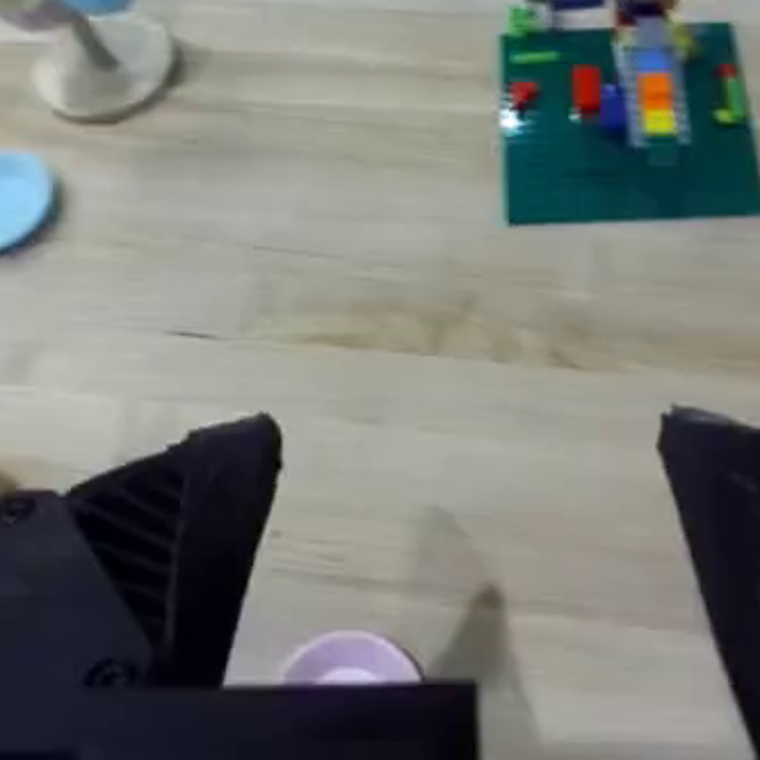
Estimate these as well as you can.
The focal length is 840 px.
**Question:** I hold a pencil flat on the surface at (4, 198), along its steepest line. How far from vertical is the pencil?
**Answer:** around 87 deg

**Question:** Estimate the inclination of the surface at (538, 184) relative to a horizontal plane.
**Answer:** around 2 deg

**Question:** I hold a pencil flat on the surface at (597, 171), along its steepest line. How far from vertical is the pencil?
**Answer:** around 89 deg

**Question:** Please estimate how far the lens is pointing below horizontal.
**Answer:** around 64 deg

